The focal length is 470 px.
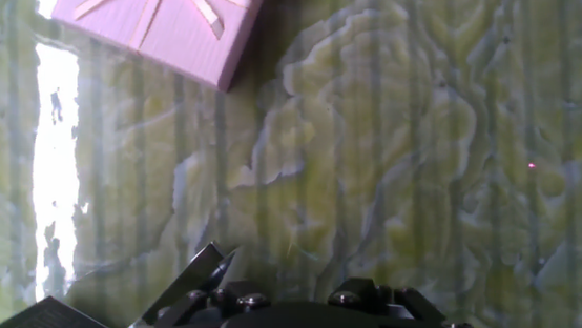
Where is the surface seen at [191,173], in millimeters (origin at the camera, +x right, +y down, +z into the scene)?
(-100, 10, 483)

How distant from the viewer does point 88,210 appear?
0.482m

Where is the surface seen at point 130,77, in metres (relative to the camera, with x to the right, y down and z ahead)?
(-0.160, -0.087, 0.482)

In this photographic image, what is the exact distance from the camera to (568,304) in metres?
0.487

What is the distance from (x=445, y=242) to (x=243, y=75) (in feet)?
0.884

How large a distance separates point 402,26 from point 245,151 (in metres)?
0.207

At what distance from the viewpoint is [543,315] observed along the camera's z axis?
1.597 feet

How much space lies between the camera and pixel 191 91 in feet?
1.585

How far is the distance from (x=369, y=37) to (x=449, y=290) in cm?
27.3

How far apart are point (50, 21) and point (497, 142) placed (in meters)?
0.469

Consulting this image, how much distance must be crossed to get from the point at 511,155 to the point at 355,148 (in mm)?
162

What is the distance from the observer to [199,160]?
19.04 inches

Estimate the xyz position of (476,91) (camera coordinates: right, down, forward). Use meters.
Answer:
(0.193, -0.075, 0.487)

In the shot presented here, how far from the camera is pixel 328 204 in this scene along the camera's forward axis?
48.5 centimetres

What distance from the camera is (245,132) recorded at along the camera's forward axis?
1.588ft

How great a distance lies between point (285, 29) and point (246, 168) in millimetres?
147

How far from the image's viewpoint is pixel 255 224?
1.589 feet

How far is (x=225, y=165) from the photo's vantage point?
0.484 m
